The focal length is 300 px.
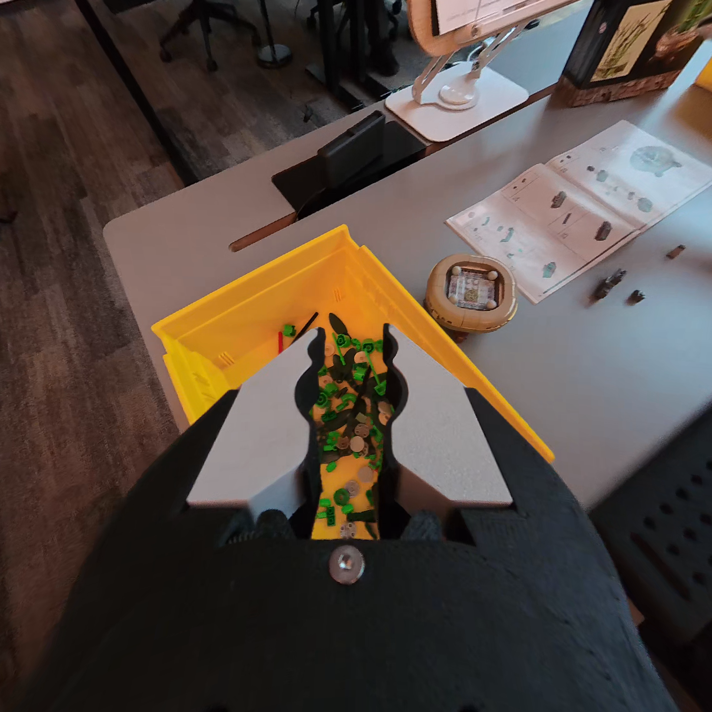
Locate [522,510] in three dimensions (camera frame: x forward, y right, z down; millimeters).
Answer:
(62, 34, 32)

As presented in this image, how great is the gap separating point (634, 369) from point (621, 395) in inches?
1.54

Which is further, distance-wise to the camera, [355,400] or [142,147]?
[142,147]

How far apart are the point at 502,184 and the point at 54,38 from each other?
382.7 centimetres

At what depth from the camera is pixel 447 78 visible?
1.870 ft

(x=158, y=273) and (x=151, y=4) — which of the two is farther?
(x=151, y=4)

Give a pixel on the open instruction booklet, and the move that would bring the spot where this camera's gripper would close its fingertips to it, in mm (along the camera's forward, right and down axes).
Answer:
(577, 208), offset (271, 316, -195)

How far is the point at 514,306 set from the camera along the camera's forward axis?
322mm

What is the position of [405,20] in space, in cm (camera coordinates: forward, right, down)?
(206.0, 34.1, -231.1)

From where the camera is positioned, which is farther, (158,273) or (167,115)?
(167,115)

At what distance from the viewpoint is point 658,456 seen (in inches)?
11.64

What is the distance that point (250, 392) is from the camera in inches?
3.68

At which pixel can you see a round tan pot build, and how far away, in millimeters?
[470, 293], 336 millimeters

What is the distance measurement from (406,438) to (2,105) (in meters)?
3.44

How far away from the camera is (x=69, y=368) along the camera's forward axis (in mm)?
1178

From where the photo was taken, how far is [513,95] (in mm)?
543

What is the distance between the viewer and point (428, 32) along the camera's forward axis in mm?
369

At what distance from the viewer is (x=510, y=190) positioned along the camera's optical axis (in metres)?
0.45

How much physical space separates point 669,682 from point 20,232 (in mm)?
2492

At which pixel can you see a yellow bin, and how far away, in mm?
(250, 287), 299 mm

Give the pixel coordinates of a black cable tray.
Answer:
(346, 158)
